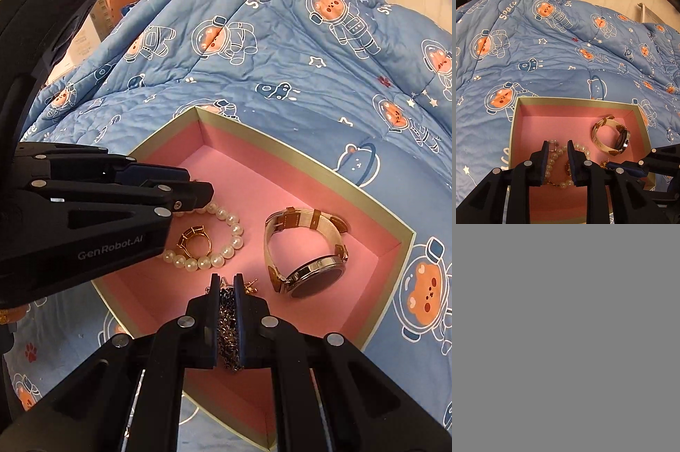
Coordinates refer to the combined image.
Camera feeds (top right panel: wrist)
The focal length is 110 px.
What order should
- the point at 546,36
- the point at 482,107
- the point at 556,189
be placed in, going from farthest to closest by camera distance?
the point at 546,36 > the point at 482,107 > the point at 556,189

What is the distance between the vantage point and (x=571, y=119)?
17.0 cm

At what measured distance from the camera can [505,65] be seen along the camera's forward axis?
206 mm

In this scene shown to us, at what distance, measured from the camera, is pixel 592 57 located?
0.290m

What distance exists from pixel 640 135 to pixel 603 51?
0.307m

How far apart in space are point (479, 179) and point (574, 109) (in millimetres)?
177

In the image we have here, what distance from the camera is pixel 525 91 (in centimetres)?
17.8

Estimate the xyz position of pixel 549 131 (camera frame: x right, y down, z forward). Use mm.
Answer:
(-26, 29, 152)

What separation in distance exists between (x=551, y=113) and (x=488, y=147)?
10.9 centimetres

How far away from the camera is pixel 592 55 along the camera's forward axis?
298mm

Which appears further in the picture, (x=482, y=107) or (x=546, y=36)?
(x=546, y=36)

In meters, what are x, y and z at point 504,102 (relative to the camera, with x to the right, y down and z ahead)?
(-0.109, -0.017, 0.158)

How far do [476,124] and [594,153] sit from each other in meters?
0.195

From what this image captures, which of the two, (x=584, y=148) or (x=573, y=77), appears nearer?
(x=584, y=148)

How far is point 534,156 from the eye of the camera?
0.285ft

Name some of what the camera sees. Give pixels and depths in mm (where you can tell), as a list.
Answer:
- pink-lined box (517,120): 117 mm
- small silver ring (553,144)
- blue quilt (541,69): 223 mm

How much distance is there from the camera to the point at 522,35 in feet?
0.679

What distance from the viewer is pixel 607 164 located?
11.9cm
